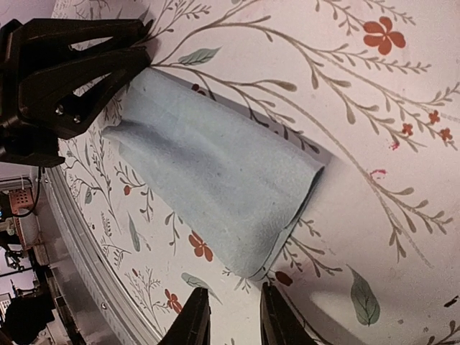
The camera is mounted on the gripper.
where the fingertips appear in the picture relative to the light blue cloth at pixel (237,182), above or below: below
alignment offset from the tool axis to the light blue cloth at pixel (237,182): 1mm right, then 40mm up
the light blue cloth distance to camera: 100mm
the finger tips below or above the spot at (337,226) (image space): below
